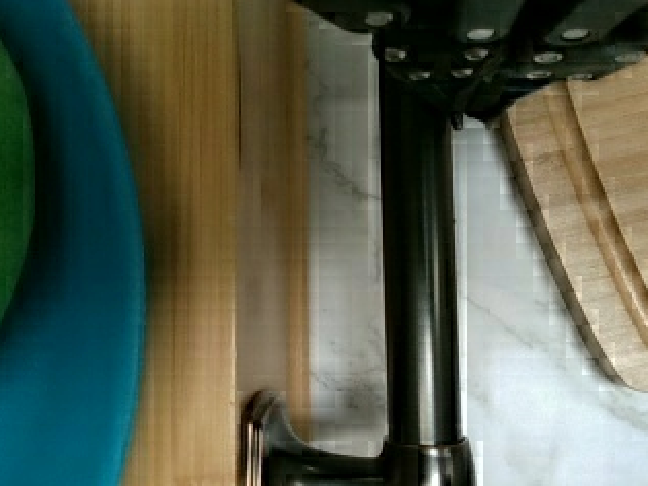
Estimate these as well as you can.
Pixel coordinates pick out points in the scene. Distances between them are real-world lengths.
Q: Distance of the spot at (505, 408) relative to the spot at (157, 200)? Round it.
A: 0.16 meters
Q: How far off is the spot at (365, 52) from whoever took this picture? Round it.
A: 0.26 meters
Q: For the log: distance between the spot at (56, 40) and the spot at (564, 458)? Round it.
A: 0.22 meters
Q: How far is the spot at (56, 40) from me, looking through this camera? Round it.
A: 0.14 meters
